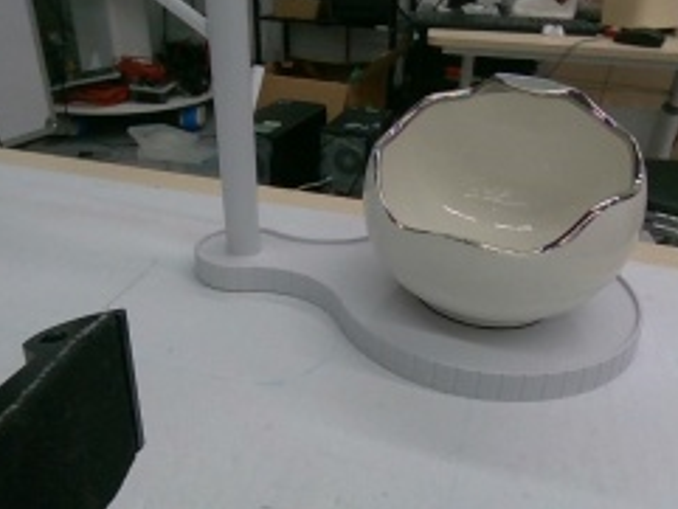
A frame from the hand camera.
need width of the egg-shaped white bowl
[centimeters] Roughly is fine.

13

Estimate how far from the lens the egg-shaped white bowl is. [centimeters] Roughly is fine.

33

